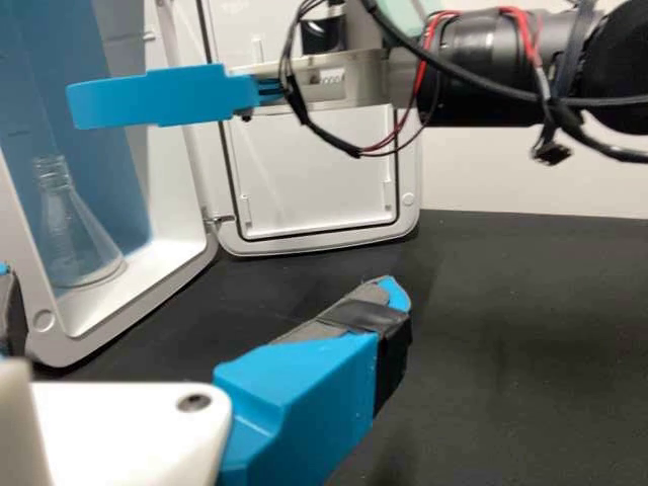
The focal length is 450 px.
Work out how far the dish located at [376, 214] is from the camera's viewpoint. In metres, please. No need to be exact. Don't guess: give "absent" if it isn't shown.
absent
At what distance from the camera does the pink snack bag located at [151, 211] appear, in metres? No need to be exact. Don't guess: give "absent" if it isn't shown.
absent
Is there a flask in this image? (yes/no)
Yes
